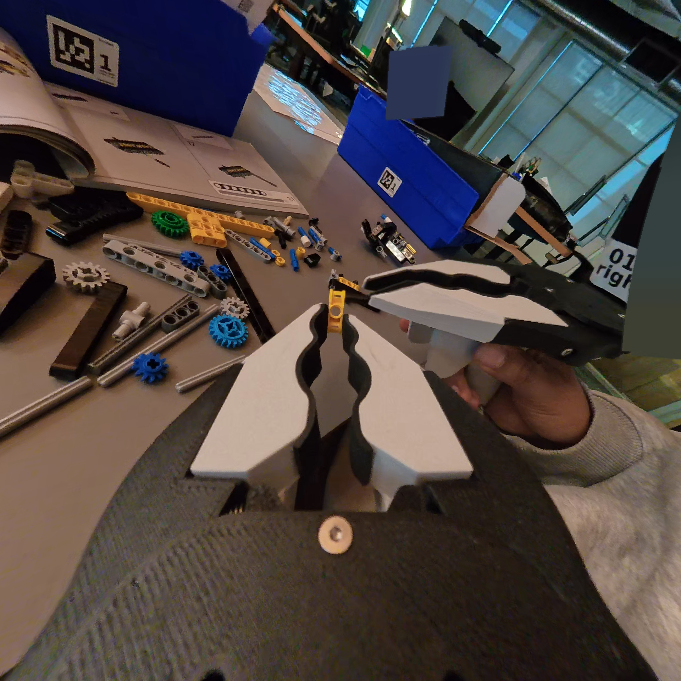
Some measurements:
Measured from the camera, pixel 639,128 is 4.4 m away.
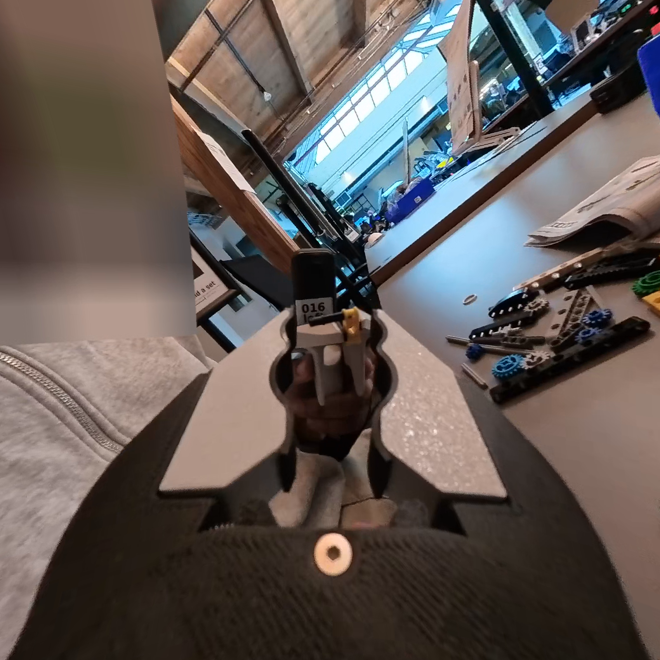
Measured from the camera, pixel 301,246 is 2.2 m away.
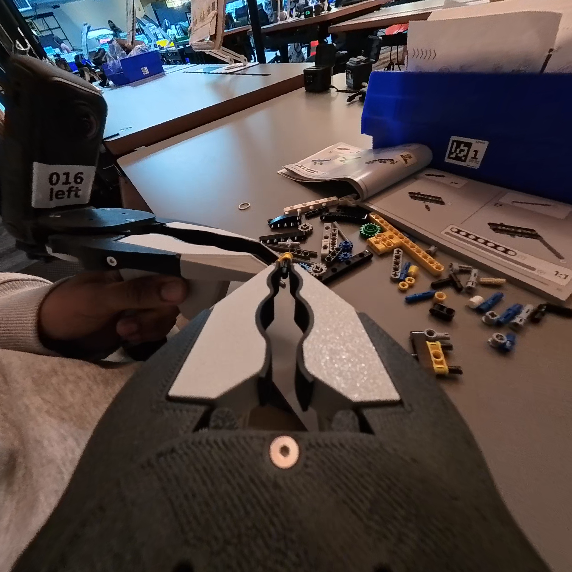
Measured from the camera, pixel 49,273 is 1.5 m away.
